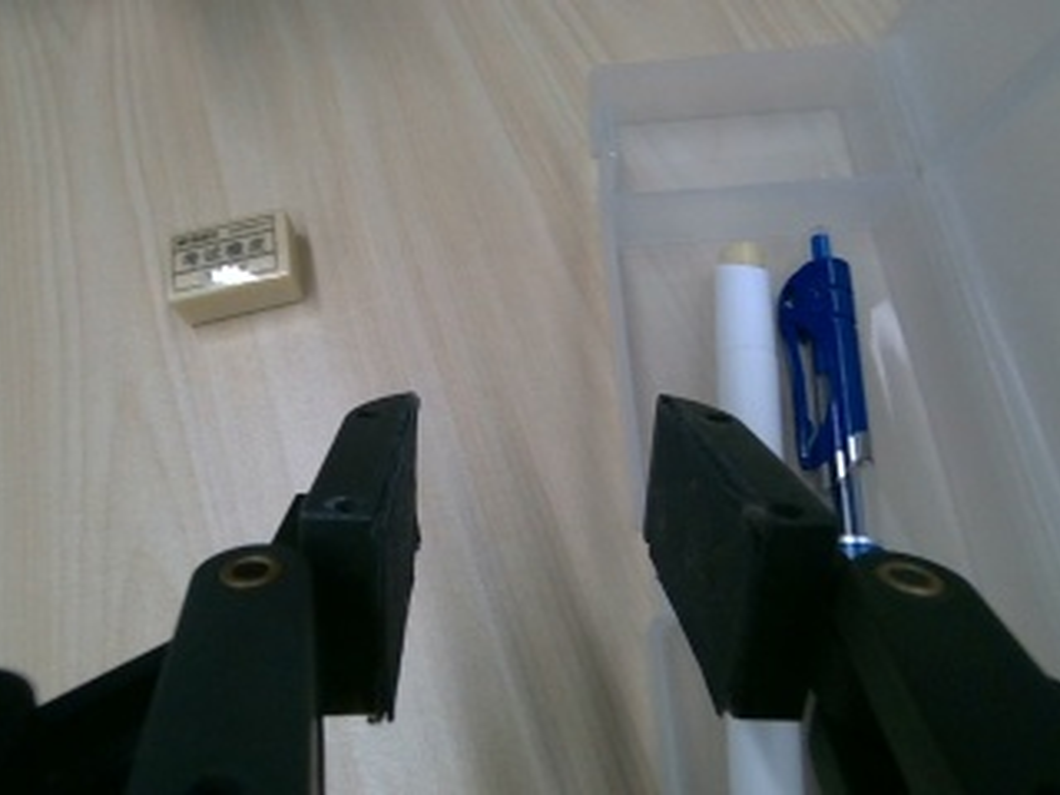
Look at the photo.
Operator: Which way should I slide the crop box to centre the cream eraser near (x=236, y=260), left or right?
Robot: left
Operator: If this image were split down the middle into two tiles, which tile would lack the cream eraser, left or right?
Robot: right
